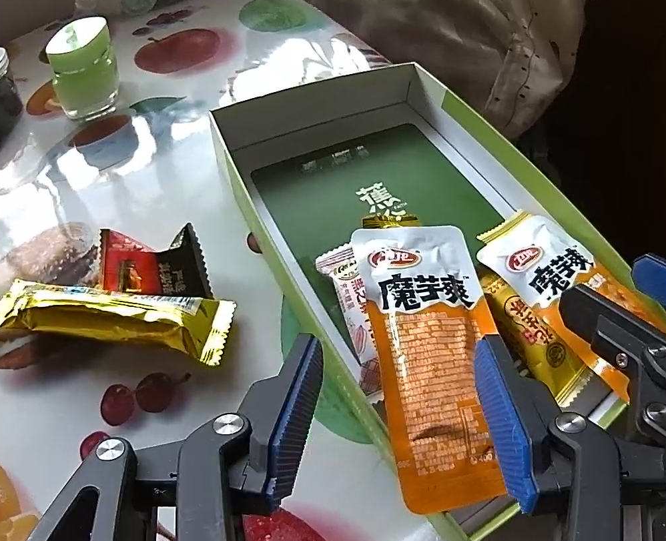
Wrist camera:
what is distance of point column 125, row 387 to the camera
(A) 11.4cm (B) 16.7cm
-> (B)
what is distance of point column 347, row 64 to the camera
(A) 204.0cm (B) 108.5cm (C) 30.7cm (D) 57.7cm
-> (C)
what is distance of point column 486, row 466 to the camera
(A) 5.0cm (B) 12.3cm (C) 7.9cm (D) 19.1cm
-> (B)
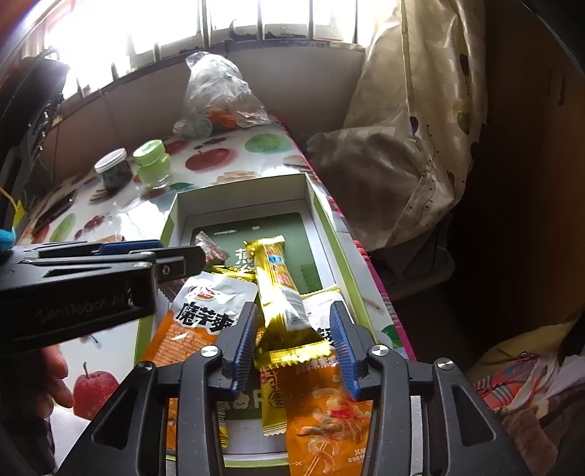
what is distance of point column 448, row 292 to the camera
(A) 118.3cm (B) 68.5cm
-> (B)
what is distance of point column 241, row 423 to the camera
(A) 10.7cm (B) 2.4cm (C) 1.1cm (D) 5.1cm
-> (A)
what is distance of point column 352, row 108 to the camera
(A) 94.8cm (B) 52.5cm (C) 29.1cm (D) 171.3cm
-> (B)
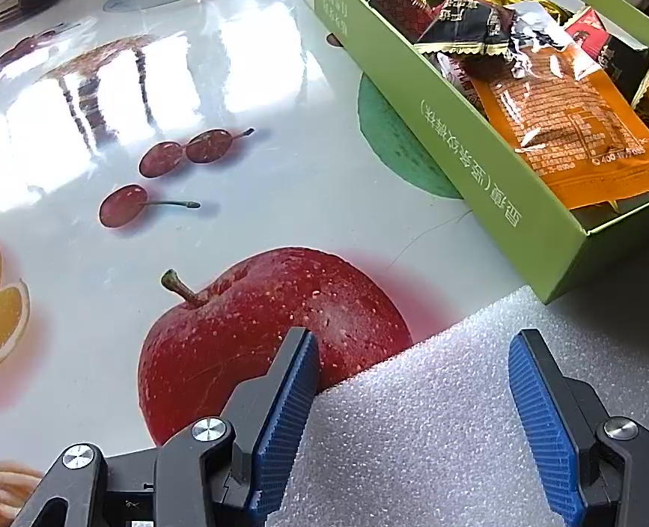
what is distance of point column 99, row 454 to the camera
(A) 7.4cm (B) 4.0cm
-> (A)
what is distance of point column 509, row 523 to the camera
(A) 14.7cm (B) 6.3cm (C) 4.1cm (D) 9.6cm
-> (D)
what is distance of point column 213, row 294 to the camera
(A) 8.9cm (B) 14.2cm (C) 5.6cm
-> (B)
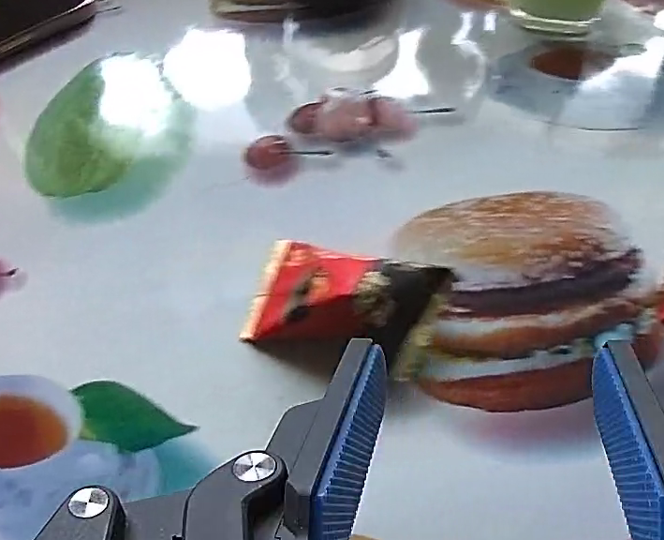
what is distance of point column 439, row 260 to the camera
(A) 40.1cm (B) 19.2cm
-> (B)
what is distance of point column 32, row 203 to the camera
(A) 22.0cm (B) 12.6cm
-> (A)
what is distance of point column 204, row 528 to the camera
(A) 7.3cm (B) 14.5cm (C) 28.9cm (D) 3.7cm
-> (A)
